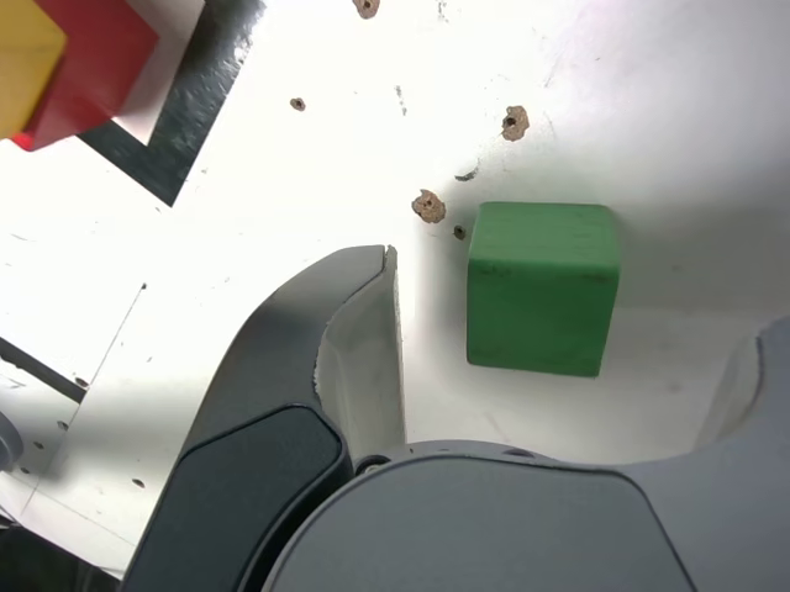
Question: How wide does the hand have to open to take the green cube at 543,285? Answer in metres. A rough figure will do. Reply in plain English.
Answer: Width-wise, the green cube at 543,285 comes in at 0.04 m.

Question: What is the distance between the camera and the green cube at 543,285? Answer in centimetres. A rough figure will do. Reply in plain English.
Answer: Measured from the camera, the green cube at 543,285 is 13 cm away.

